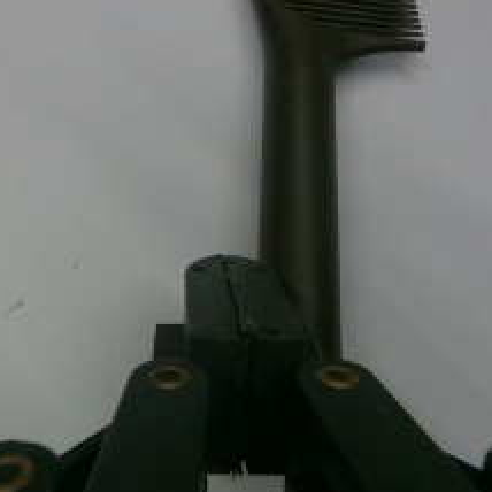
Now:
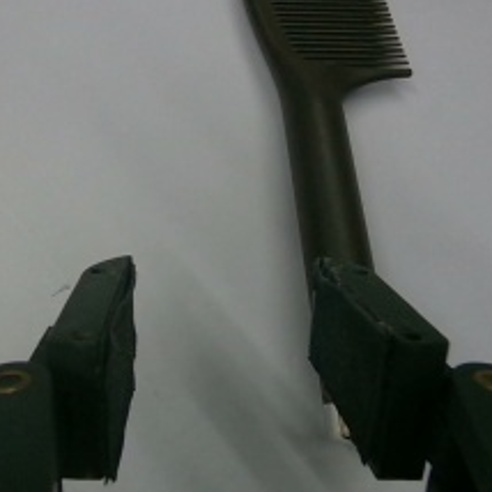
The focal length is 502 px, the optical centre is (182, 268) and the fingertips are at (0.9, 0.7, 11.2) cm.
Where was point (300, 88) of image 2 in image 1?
[284, 48]
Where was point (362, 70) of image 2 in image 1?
[366, 36]
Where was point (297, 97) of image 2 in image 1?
[280, 59]
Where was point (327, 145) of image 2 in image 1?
[304, 115]
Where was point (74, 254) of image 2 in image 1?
[24, 266]
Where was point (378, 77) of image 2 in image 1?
[384, 47]
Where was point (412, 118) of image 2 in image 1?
[423, 94]
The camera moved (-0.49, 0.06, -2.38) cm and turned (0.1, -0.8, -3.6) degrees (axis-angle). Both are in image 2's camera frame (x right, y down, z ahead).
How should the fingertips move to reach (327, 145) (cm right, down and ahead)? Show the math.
Same point in image 1: (304, 115)
Lens distortion: small
Corrected for the turn = (304, 115) rotated by (-0.1, 0.8, 3.6) degrees = (321, 124)
Shift in y = 124 − 145 = -21 px
Pixels from centre = 124 − 268 = -144 px
Depth = (focal length × move down − pixels from centre × move ahead) ÷ shift = (502 × 0.06 − (-144) × (-2.38)) ÷ (-21) = (30.12 − 342.72) ÷ (-21) = -312.6 ÷ (-21) = 14.9 cm
Right of the camera = (x − centre x) × depth ÷ focal length = (327 − 182) × 14.9 ÷ 502 = 4.3 cm
Down from the camera = (y − centre y) × depth ÷ focal length = (145 − 268) × 14.9 ÷ 502 = -3.7 cm
From the fingertips = (right, down, depth) − fingertips = (4.3, -3.7, 14.9) − (0.9, 0.7, 11.2) = (3.4, -4.4, 3.7) cm
Is that point where the fingertips would close? no
